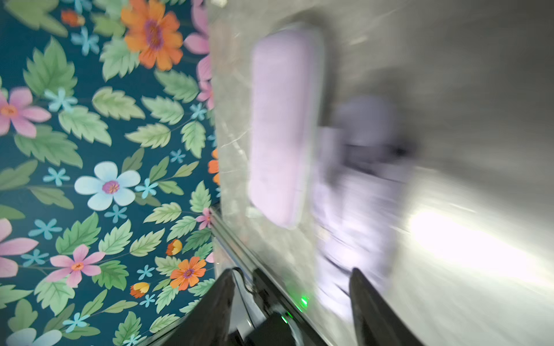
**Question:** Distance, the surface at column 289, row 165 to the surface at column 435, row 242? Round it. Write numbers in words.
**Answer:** Five inches.

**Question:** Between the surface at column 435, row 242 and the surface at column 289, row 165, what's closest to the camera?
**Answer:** The surface at column 435, row 242.

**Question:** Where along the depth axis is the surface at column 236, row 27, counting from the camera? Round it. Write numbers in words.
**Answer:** Eleven inches.

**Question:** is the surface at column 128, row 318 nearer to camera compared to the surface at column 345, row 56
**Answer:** No.

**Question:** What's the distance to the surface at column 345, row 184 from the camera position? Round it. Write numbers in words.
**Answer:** Five inches.

